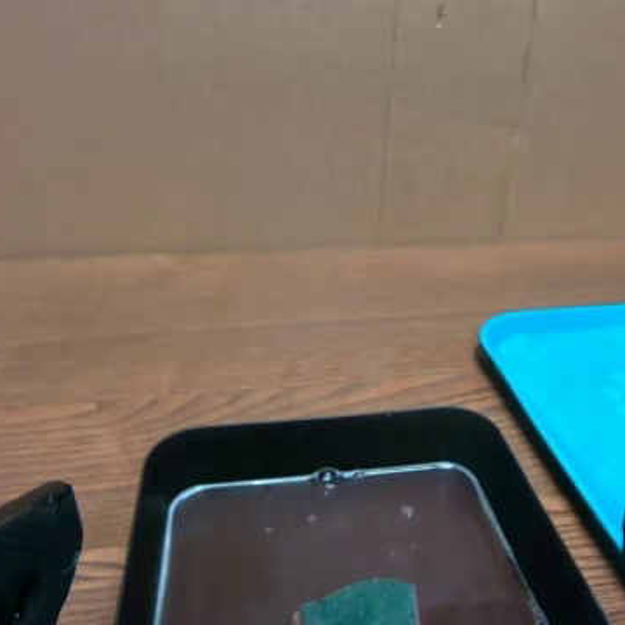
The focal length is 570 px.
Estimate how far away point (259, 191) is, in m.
0.591
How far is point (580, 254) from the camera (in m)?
0.635
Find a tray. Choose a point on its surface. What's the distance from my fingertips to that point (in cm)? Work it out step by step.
Where the fingertips would meet: at (349, 513), depth ≈ 9.5 cm
Tray: at (424, 462), depth ≈ 33.7 cm
Forward = object depth − fingertip depth = 33.7 − 9.5 = 24.2 cm
Right of the fingertips ≈ 4.3 cm
Down from the fingertips ≈ 5.5 cm
Distance = √(forward² + right² + down²) = √(24.2² + 4.3² + 5.5²) = 25.2 cm
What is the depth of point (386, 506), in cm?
31.0
